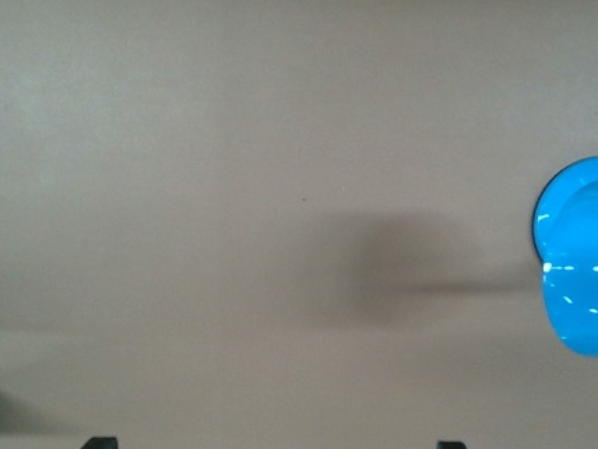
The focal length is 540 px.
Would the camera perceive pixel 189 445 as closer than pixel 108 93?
No

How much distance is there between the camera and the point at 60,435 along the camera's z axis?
601mm

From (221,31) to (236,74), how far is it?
0.145 ft

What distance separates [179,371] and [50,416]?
0.156m

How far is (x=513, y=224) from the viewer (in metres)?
0.563

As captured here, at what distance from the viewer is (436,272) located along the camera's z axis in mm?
570

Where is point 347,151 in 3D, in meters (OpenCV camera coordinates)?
(0.050, -0.074, 0.560)

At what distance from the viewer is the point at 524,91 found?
0.549m

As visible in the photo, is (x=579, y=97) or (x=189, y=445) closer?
(x=579, y=97)

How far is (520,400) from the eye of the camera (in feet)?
1.908

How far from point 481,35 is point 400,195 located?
17.7cm

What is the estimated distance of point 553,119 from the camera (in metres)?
0.550

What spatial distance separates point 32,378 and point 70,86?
12.51 inches

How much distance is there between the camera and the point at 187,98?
55.9 centimetres

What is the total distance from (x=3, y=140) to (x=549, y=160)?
0.564 m

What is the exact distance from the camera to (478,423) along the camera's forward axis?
1.922 feet

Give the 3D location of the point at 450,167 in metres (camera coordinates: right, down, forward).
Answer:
(0.157, -0.059, 0.559)

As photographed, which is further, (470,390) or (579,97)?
(470,390)

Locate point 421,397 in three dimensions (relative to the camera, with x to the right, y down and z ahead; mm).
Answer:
(136, 192, 585)

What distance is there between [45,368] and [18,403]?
53 mm

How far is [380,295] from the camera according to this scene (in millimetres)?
574
